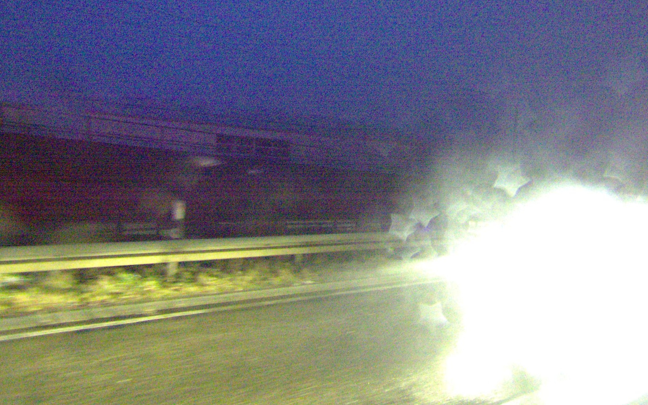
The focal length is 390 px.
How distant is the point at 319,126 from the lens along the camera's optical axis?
26368 mm

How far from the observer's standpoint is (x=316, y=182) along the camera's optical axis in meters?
18.9

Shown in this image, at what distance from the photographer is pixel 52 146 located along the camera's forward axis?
543 inches

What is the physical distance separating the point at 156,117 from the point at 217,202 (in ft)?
18.8

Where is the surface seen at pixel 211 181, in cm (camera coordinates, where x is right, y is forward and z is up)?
(-519, 1821, 92)

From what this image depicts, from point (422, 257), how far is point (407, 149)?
75.5 feet

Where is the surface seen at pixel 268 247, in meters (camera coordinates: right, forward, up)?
(-0.85, 6.11, -0.67)

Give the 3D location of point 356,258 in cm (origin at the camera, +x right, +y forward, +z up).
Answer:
(62, 732, -100)

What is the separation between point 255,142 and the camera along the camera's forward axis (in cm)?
2464

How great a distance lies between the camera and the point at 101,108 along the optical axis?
68.5 ft

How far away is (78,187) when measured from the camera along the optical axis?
20700 millimetres

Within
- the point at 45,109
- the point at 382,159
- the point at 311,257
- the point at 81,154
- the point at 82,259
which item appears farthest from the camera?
the point at 382,159

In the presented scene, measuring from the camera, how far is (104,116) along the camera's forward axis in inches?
824

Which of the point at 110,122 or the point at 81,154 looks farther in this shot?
the point at 110,122

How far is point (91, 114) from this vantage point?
20.7 m

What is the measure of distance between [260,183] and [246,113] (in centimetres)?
693

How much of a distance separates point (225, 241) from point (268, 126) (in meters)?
20.0

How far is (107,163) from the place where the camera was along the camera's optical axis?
1461 centimetres

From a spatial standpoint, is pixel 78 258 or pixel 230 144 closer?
pixel 78 258

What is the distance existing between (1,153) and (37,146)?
0.99 m

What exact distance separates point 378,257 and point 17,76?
20909mm

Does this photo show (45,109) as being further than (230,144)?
No

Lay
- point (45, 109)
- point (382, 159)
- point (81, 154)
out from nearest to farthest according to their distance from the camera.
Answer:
1. point (81, 154)
2. point (45, 109)
3. point (382, 159)
